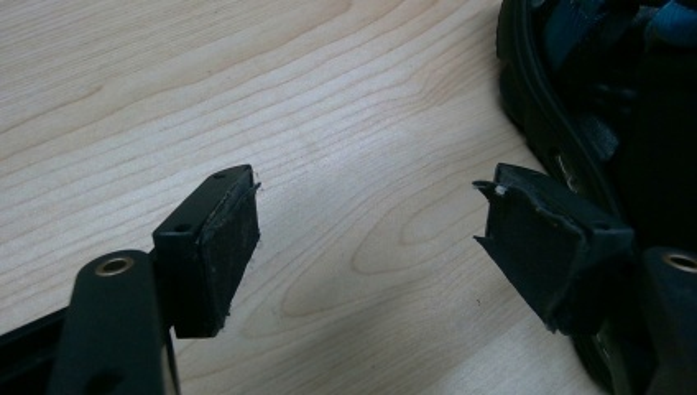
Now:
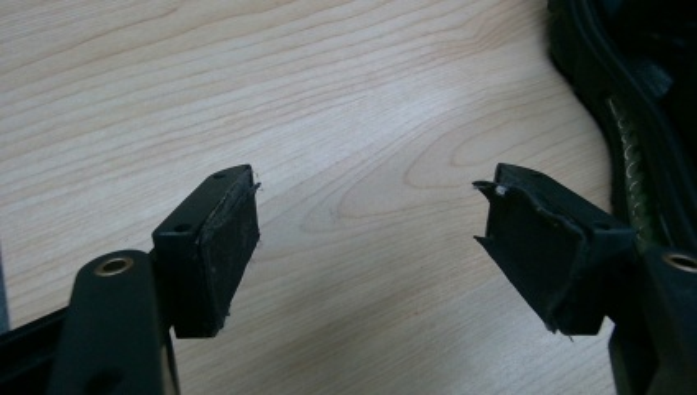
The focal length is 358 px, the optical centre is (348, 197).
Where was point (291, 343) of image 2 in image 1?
out of view
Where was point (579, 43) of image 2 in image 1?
[524, 98]
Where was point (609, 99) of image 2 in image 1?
[558, 156]
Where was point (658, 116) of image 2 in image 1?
[606, 182]
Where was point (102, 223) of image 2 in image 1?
hidden
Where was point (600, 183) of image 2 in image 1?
hidden
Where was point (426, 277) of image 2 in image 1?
[380, 375]
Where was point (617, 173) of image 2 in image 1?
hidden
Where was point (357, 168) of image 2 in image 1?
[302, 256]
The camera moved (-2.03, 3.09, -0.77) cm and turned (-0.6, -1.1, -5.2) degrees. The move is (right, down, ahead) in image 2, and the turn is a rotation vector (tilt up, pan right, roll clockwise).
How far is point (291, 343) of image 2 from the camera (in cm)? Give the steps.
Same point in image 1: out of view, so can't triangulate
Depth ~ 11.8 cm
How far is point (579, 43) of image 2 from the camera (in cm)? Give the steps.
Same point in image 1: (524, 98)
Lens distortion: small
Corrected for the turn = (524, 98) rotated by (0.6, 1.1, 5.2) degrees = (542, 110)
Shift in y = 110 - 43 = 67 px
Pixels from centre = 110 - 197 = -87 px
Depth = (focal length * move down - pixels from centre * move ahead) / shift = (358 * 3.09 - (-87) * (-0.77)) / 67 = (1106.22 - 66.99) / 67 = 1039.23 / 67 = 15.5 cm
